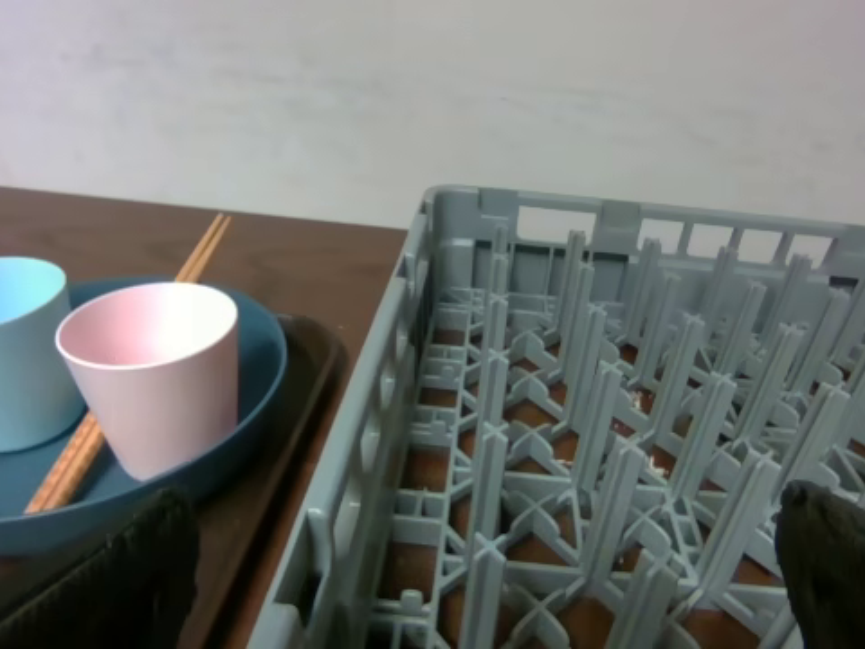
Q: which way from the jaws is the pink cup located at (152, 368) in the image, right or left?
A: Left.
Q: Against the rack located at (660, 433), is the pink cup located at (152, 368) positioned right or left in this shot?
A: Left.
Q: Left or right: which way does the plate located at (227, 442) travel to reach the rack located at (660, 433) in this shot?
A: Right.
